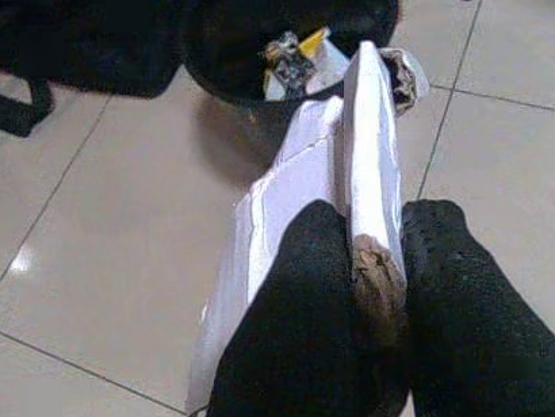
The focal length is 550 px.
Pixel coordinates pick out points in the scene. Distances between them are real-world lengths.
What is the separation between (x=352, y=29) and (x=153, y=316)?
1.585 ft

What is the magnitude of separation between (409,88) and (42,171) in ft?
2.988

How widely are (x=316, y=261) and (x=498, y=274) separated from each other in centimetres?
2.3

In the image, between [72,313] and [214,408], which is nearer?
[214,408]

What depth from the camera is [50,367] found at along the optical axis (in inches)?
31.65

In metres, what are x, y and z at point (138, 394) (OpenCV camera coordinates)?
(-0.181, 0.244, 0.758)

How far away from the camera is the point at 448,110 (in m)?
0.812

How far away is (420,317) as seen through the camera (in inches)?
2.69

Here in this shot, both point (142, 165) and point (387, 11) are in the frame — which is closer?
point (387, 11)

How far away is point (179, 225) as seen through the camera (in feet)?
2.755

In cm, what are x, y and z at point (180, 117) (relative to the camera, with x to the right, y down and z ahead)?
(-15.6, -15.1, 91.5)

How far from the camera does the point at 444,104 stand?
81.8 centimetres

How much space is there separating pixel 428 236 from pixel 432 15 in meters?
0.905

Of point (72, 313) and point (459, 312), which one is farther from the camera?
point (72, 313)

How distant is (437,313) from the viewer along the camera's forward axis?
0.065 metres

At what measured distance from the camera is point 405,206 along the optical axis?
0.083 meters

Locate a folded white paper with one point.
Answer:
(336, 169)

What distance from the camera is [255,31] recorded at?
2.483ft
